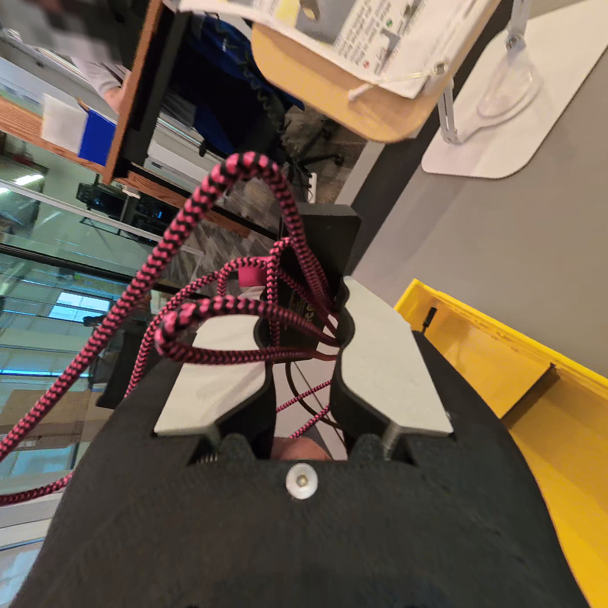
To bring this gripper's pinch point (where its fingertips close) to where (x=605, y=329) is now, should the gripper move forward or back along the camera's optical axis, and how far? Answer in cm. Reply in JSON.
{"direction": "forward", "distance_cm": 11.1}

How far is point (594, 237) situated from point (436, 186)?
0.728ft

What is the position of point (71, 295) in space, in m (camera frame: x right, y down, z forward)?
(-4.546, -0.164, 4.993)

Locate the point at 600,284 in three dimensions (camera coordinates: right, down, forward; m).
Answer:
(0.305, -0.020, 0.262)

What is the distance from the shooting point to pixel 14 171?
14.038 ft

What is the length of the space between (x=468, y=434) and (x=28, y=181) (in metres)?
6.668

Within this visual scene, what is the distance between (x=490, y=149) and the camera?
375mm

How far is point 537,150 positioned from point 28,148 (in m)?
7.721

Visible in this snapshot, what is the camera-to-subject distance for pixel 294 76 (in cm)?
30.9

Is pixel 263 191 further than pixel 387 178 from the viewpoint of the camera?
Yes

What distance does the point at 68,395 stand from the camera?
347.7 cm

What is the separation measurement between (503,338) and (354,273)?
0.298m

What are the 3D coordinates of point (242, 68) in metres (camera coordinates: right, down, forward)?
(-0.296, -1.129, 1.225)

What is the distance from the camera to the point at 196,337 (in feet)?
0.293

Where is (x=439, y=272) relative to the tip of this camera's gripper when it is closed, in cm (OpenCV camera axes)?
(20.9, -3.8, 25.2)

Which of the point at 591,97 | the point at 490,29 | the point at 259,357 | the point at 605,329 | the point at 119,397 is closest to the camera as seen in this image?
the point at 259,357

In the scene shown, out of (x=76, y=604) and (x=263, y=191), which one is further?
(x=263, y=191)

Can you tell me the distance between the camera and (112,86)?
1546 millimetres

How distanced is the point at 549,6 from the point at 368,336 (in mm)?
608

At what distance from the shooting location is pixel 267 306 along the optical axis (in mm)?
80

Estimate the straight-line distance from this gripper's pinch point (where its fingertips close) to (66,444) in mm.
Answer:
4985

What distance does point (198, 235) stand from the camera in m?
4.549

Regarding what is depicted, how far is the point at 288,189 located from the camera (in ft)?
0.242

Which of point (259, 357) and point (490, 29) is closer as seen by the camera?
point (259, 357)

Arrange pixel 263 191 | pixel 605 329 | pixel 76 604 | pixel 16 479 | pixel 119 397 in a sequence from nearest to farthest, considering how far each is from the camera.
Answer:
pixel 76 604, pixel 605 329, pixel 119 397, pixel 263 191, pixel 16 479

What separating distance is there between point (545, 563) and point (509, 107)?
517 millimetres

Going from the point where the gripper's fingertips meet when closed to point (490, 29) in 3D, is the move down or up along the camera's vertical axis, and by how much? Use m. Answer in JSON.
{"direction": "up", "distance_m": 0.445}
